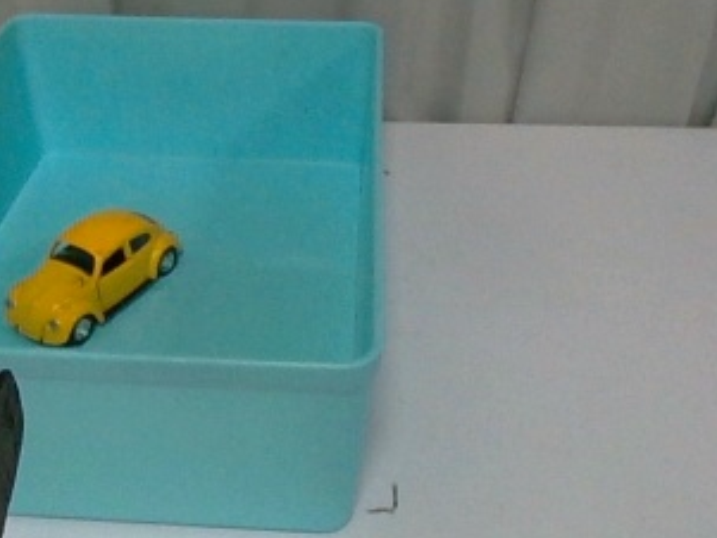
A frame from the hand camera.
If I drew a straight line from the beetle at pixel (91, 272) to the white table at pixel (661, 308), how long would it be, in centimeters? About 31 centimeters.
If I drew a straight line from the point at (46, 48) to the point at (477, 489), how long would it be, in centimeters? About 37 centimeters.
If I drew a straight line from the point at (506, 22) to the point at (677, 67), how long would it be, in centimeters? About 12 centimeters.
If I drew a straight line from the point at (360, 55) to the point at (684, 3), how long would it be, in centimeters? About 22 centimeters.
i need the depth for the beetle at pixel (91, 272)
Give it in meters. About 0.46 meters from the camera.
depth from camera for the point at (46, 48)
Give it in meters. Somewhere near 0.58 meters.
